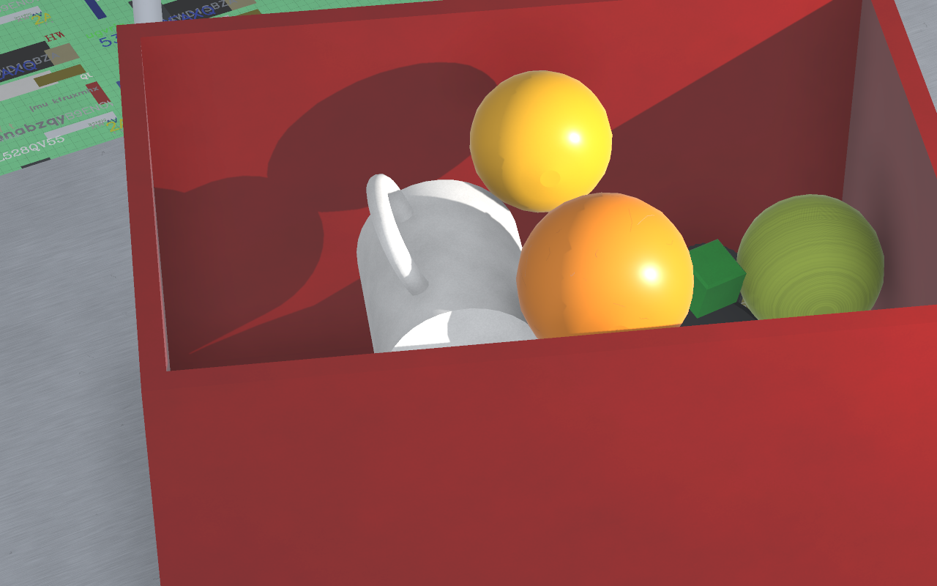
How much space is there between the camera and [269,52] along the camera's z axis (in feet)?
5.04

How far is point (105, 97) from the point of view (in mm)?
3264

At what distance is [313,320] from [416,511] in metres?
0.27

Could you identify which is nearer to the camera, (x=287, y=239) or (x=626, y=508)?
(x=626, y=508)

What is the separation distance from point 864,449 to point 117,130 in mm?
1904

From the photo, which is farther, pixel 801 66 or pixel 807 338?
pixel 801 66

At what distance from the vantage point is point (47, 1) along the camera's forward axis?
338.8 centimetres

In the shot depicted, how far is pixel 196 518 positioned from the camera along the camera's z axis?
54.70 inches

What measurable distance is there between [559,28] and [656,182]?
0.384 feet

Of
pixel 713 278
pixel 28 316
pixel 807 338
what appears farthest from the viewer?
pixel 28 316

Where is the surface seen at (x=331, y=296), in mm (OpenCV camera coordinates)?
(-72, 2, 1646)

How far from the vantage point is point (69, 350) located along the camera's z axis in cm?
167.7

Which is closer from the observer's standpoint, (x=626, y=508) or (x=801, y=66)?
(x=626, y=508)

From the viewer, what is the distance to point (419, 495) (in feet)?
4.58

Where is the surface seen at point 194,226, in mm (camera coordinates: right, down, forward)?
(-140, -34, 1603)

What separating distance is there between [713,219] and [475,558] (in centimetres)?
29.5

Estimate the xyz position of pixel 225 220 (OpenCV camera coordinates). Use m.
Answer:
(-0.124, -0.037, 1.603)

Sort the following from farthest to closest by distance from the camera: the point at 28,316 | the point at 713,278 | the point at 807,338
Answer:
the point at 28,316 > the point at 713,278 > the point at 807,338

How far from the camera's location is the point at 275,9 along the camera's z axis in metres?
3.38

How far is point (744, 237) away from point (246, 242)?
0.847ft

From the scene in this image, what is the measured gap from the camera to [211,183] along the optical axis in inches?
62.42

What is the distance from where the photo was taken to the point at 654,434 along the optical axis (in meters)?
1.39

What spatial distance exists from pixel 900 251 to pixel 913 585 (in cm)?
16.4
